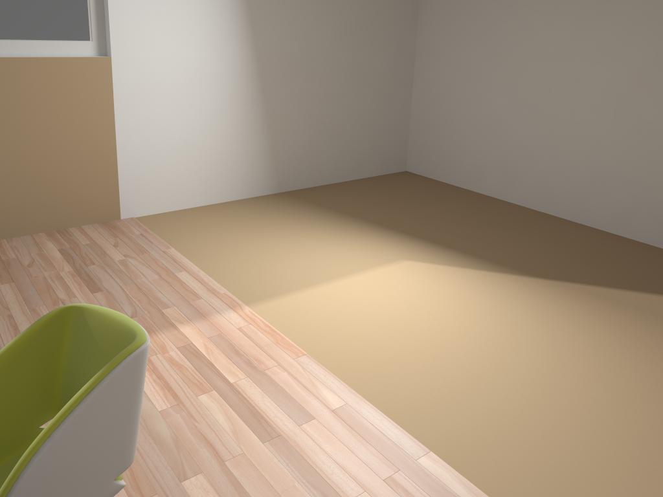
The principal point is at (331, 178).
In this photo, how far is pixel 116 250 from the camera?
404 cm

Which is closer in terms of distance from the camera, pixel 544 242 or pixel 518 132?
pixel 544 242

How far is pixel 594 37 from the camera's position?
15.5 feet

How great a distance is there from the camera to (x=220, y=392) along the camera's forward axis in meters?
2.54

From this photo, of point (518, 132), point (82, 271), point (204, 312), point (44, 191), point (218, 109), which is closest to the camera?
point (204, 312)

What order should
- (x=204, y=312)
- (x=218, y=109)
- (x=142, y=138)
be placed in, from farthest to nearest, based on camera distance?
(x=218, y=109), (x=142, y=138), (x=204, y=312)

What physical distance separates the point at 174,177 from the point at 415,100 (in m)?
2.88

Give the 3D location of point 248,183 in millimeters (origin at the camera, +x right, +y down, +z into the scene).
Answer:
(-780, 51, 5345)

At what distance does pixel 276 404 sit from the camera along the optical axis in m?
2.47

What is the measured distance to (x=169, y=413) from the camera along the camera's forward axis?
2.39 m

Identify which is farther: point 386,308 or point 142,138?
point 142,138

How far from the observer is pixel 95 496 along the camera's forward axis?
1.38 meters

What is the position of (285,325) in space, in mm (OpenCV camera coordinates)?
(-254, 810, 3123)

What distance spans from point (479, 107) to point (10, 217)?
4.25 meters

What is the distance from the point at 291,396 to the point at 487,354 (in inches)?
41.7

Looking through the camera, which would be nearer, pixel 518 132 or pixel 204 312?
pixel 204 312

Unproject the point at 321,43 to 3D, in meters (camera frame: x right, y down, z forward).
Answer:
(-0.10, -1.30, 5.49)

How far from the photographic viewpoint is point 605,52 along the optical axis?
4.66 metres

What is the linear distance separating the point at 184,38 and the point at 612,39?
3.47m

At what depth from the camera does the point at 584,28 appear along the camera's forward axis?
477cm

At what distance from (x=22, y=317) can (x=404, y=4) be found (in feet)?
15.2

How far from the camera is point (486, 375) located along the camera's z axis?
2746 millimetres

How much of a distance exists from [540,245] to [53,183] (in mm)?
3761
